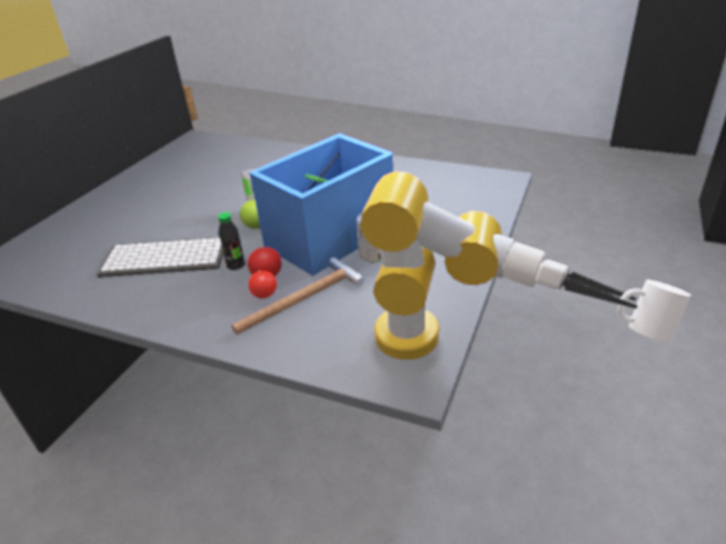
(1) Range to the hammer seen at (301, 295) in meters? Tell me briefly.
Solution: That's 1.30 m.
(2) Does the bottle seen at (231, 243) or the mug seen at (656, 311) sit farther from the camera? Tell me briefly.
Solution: The bottle is the farther one.
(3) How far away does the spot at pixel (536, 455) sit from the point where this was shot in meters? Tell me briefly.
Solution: Somewhere near 1.73 m.
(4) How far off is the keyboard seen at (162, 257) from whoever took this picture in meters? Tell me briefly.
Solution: Depth: 1.47 m.
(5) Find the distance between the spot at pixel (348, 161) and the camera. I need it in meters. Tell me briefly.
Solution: Depth: 1.54 m.
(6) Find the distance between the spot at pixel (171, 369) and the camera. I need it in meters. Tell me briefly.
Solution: Roughly 2.13 m from the viewpoint.
